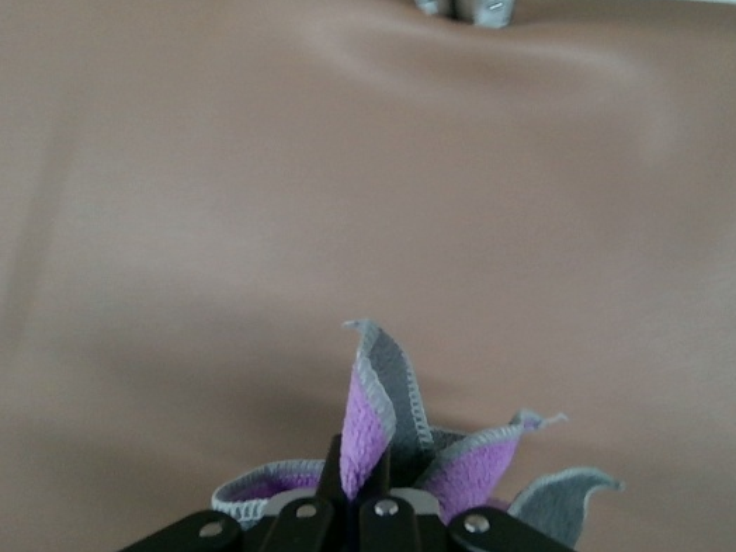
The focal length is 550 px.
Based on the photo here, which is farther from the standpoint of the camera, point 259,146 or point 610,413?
point 259,146

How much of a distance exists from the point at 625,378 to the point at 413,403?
0.279 m

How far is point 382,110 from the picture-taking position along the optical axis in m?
0.466

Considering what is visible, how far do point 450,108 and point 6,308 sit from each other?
45.7 centimetres

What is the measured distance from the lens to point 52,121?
1.800 feet

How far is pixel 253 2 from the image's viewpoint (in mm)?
509

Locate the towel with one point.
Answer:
(393, 436)

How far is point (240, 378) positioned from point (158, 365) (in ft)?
0.263

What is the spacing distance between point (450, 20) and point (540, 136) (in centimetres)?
13.1

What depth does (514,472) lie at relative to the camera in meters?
0.408

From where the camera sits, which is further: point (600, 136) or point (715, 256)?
point (600, 136)

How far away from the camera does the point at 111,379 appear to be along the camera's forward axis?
0.499m

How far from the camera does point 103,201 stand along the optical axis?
0.524 meters

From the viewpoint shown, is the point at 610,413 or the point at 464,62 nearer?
the point at 610,413

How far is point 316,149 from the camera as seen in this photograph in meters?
0.477

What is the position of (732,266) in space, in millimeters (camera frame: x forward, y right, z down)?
(387, 271, -7)

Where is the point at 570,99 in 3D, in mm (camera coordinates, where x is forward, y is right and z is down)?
(428, 165, -144)

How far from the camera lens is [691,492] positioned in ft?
1.243
